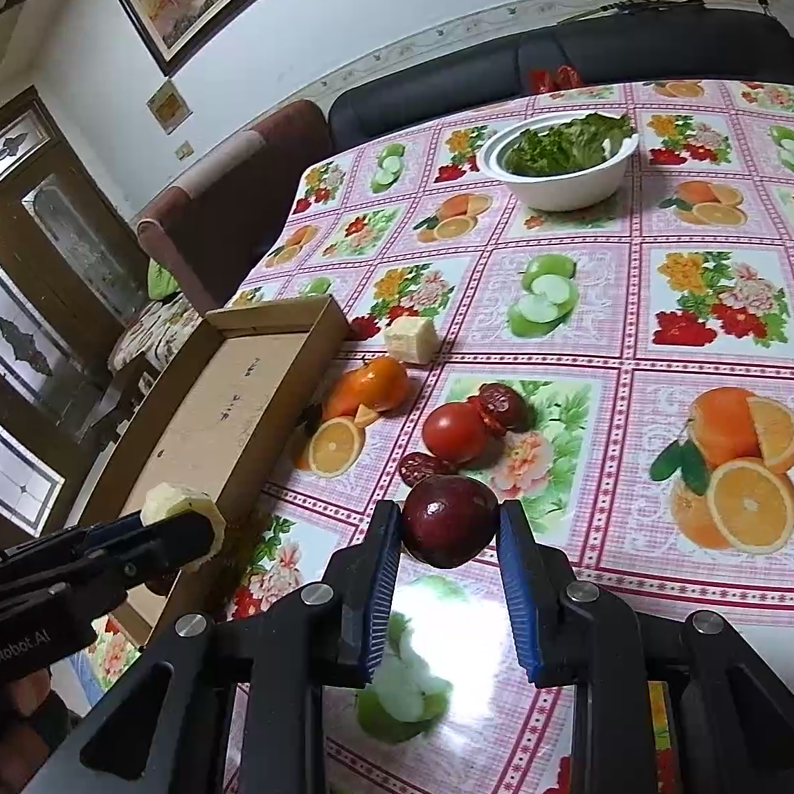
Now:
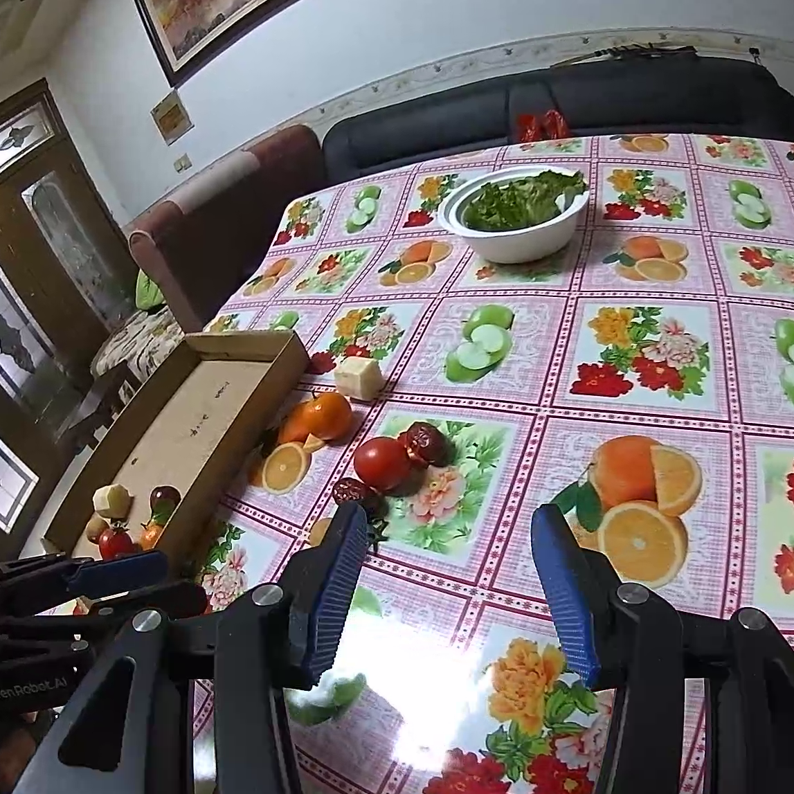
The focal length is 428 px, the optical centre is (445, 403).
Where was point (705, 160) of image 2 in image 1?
[743, 106]
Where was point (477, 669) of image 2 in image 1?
hidden
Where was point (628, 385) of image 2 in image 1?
[712, 334]
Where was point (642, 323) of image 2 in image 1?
[714, 268]
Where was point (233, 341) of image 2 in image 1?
[260, 314]
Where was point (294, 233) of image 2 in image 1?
[314, 199]
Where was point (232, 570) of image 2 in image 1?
[285, 569]
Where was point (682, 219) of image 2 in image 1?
[729, 164]
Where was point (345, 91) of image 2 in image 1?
[346, 62]
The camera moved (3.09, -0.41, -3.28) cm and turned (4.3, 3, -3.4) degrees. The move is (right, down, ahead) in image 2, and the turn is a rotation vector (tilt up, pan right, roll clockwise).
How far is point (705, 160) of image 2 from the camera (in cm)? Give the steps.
Match in image 1: (743, 106)
Lens distortion: too large to triangulate
Estimated depth ≈ 38.2 cm
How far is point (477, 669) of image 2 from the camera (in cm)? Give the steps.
Match in image 1: hidden, so can't triangulate
Estimated depth ≈ 17.2 cm
